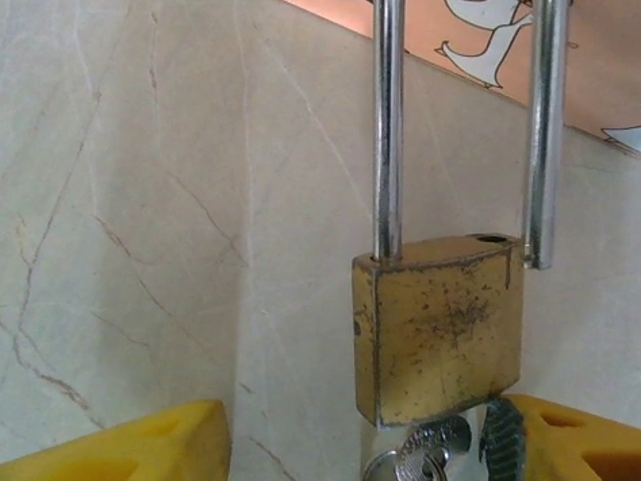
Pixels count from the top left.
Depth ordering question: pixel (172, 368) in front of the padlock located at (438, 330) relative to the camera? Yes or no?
no

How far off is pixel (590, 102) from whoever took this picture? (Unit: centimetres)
9.9 cm

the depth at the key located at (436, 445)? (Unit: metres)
0.094 m

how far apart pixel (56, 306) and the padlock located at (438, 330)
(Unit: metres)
0.073 m

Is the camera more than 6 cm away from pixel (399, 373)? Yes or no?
yes

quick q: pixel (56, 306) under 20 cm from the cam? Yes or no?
yes

